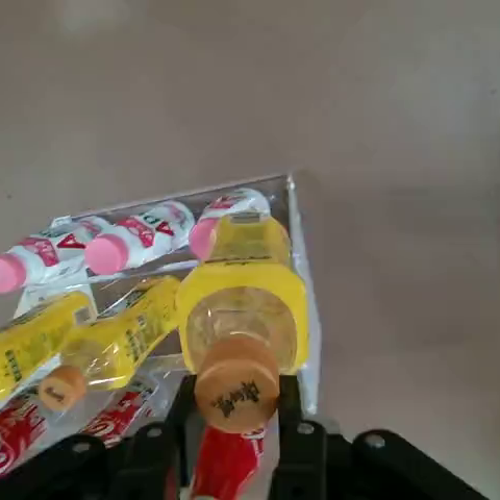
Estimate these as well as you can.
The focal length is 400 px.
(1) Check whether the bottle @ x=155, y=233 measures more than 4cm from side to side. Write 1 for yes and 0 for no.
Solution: 1
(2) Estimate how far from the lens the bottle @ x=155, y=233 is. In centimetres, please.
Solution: Approximately 46cm.
